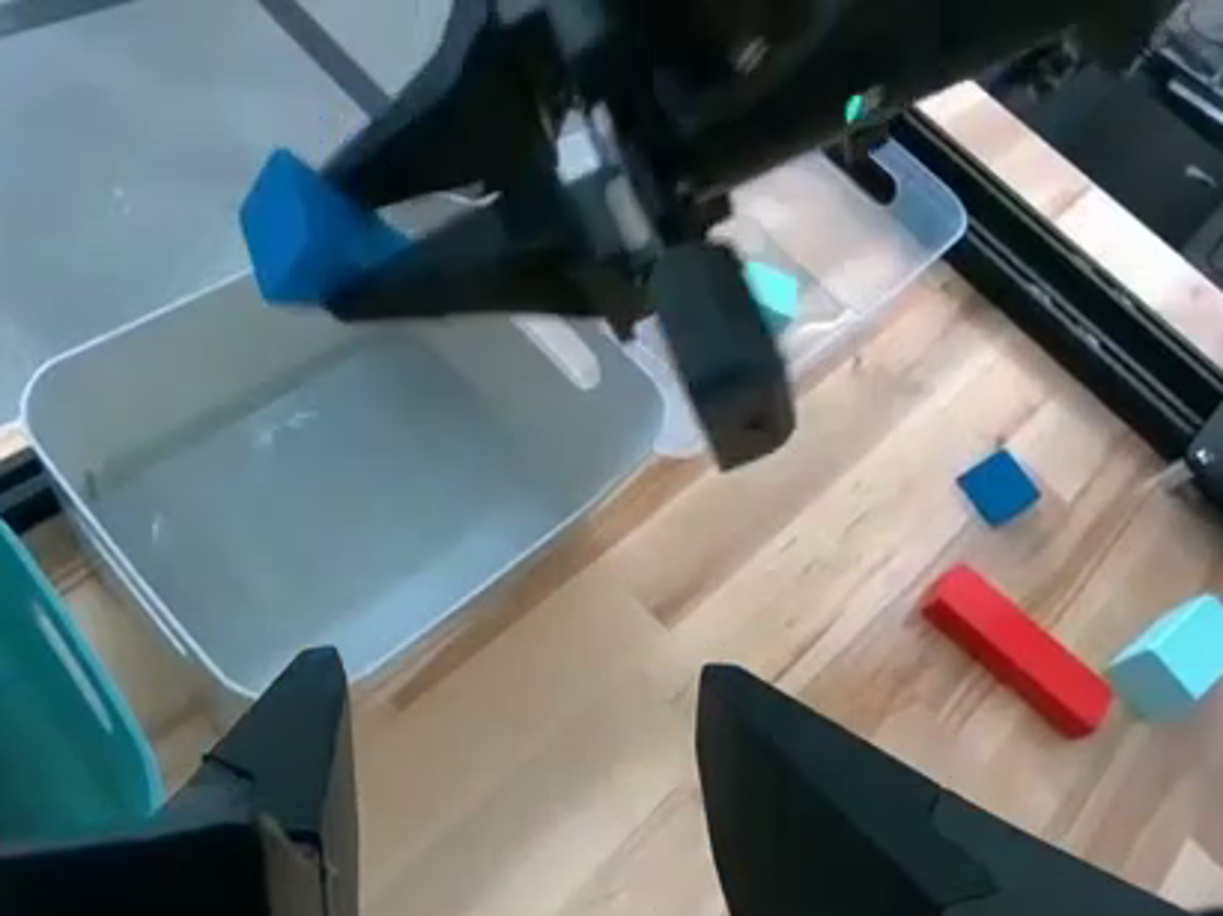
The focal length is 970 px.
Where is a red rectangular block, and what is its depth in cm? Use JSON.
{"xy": [970, 610], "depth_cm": 43.9}
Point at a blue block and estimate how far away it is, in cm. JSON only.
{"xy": [320, 240], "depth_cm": 24.3}
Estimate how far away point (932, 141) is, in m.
0.604
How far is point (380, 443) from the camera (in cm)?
40.9
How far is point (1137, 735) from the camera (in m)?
0.446
